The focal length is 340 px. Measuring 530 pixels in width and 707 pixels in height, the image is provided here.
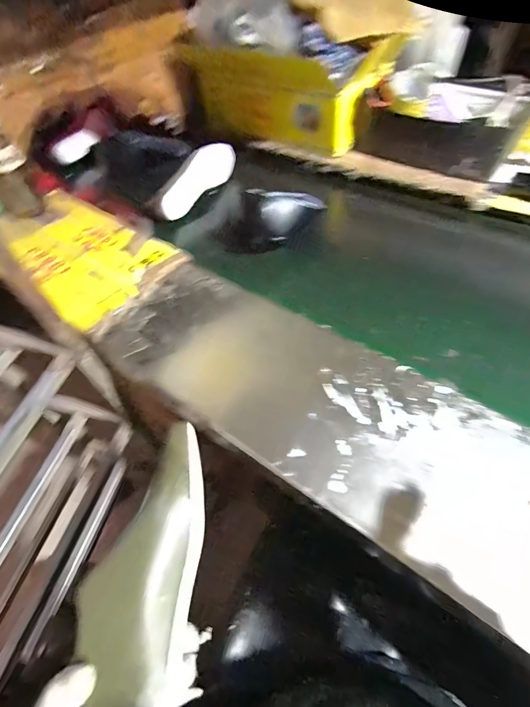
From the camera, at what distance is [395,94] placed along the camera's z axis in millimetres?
705

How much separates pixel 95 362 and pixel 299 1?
80.1 cm

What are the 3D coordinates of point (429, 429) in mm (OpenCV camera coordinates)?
(199, 92, 413)

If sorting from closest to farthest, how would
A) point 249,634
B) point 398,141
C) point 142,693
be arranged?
point 142,693, point 249,634, point 398,141

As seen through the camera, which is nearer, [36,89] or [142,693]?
[142,693]

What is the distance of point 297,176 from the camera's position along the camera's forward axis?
0.833m

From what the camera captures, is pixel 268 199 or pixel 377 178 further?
pixel 377 178

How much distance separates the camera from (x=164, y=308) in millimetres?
561

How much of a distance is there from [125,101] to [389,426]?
3.295 feet

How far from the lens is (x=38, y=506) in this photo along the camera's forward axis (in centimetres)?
76.5

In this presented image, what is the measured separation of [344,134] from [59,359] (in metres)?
0.760

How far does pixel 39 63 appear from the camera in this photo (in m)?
0.675

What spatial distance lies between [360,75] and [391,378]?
2.146 feet

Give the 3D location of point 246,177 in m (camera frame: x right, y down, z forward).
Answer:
(-0.047, -0.442, 0.865)

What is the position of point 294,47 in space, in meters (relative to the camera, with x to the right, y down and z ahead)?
(0.059, -0.615, 0.695)

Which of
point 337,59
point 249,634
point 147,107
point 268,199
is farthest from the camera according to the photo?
point 147,107

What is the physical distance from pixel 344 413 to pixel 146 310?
35.4cm

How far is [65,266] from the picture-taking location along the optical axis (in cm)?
64.5

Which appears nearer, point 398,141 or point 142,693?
point 142,693

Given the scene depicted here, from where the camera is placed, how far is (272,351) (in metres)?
0.800

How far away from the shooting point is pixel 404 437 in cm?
40.8

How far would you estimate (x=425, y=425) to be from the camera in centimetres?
41.5

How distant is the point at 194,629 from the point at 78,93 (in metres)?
1.023
